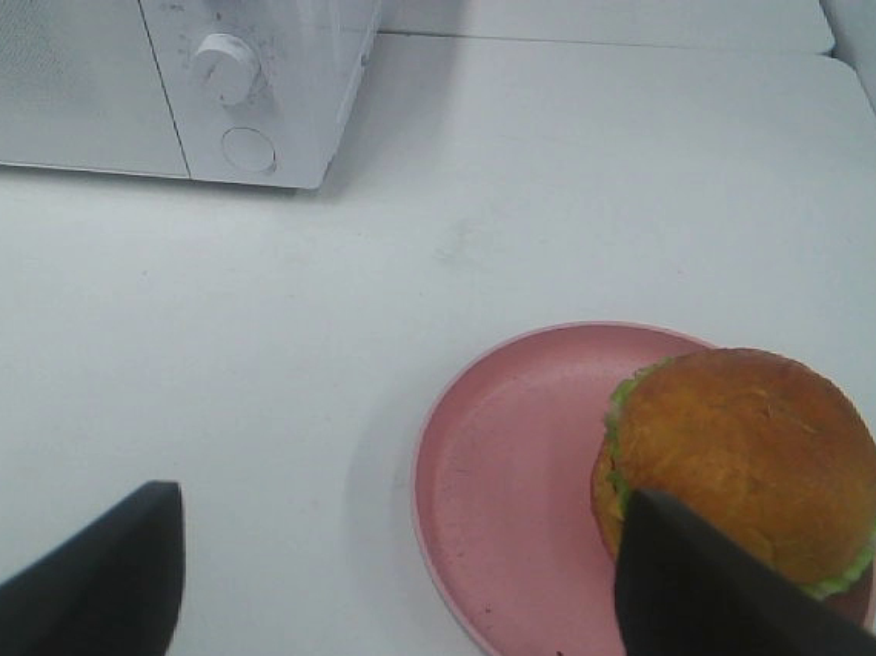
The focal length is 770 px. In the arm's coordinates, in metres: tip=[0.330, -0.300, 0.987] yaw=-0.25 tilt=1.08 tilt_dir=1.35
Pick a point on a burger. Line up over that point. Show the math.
Burger: pixel (744, 463)
Going straight down, the gripper lands: below the image
Gap right in the image ≈ 0.106 m
Gap up in the image ≈ 0.093 m
Image right, in the arm's axes = (cos(yaw), sin(yaw)) = (cos(-0.25), sin(-0.25)) = (0.969, -0.247)
Image up, in the arm's axes = (-sin(yaw), cos(yaw)) = (0.247, 0.969)
Move = gap right × image right + gap up × image up = 0.106 × (0.969, -0.247) + 0.093 × (0.247, 0.969) = (0.126, 0.064) m
New position = tip + move = (0.330, -0.300) + (0.126, 0.064) = (0.456, -0.236) m
Length of the move = √(0.126² + 0.064²) = 0.141 m
Lined up before moving (within 0.02 m)? 0.141 ≥ 0.02, so no
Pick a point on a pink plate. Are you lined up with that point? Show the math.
Pink plate: pixel (507, 492)
Going straight down, the gripper lands: below the image
Gap right in the image ≈ 0.039 m
Gap up in the image ≈ 0.145 m
Image right, in the arm's axes = (cos(yaw), sin(yaw)) = (cos(-0.25), sin(-0.25)) = (0.969, -0.247)
Image up, in the arm's axes = (-sin(yaw), cos(yaw)) = (0.247, 0.969)
Move = gap right × image right + gap up × image up = 0.039 × (0.969, -0.247) + 0.145 × (0.247, 0.969) = (0.074, 0.131) m
New position = tip + move = (0.330, -0.300) + (0.074, 0.131) = (0.404, -0.169) m
Length of the move = √(0.074² + 0.131²) = 0.150 m
Lined up (within 0.02 m)? 0.150 ≥ 0.02, so no
